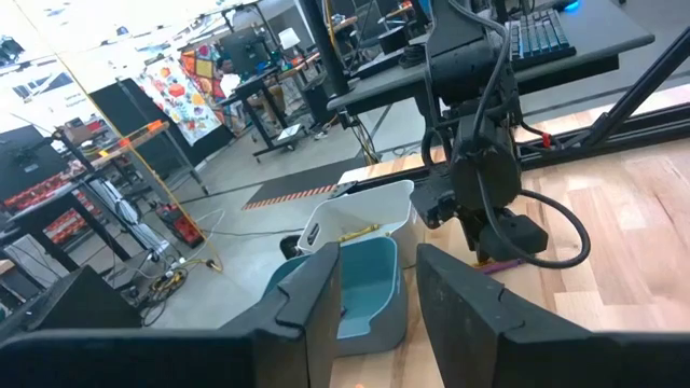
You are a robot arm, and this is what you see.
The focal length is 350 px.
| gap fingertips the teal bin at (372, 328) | 310 mm |
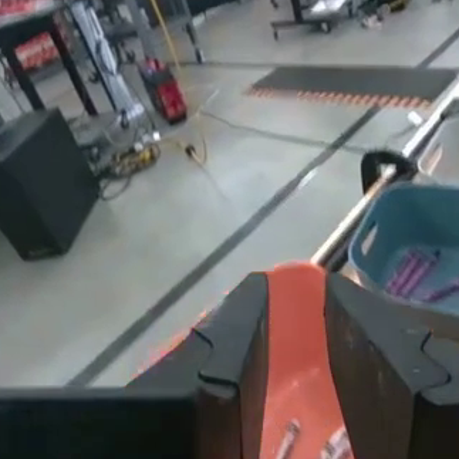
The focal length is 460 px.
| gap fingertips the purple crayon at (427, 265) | 420 mm |
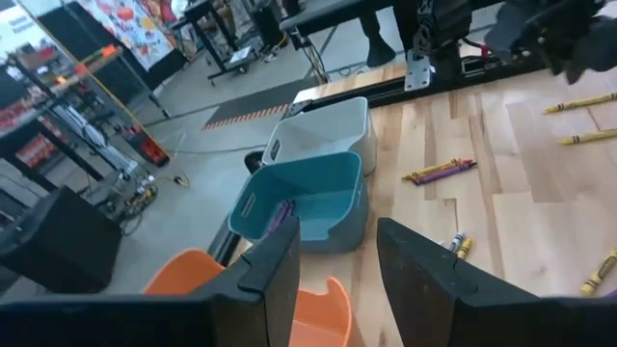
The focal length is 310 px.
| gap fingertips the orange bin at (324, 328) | 308 mm |
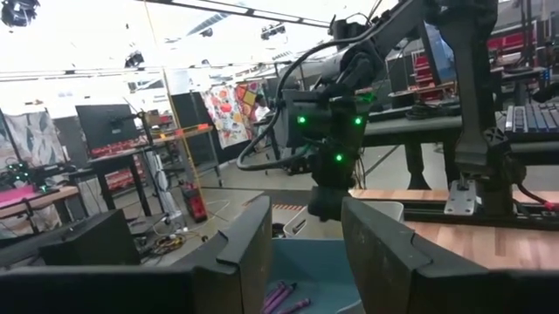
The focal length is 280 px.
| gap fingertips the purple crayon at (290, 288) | 400 mm |
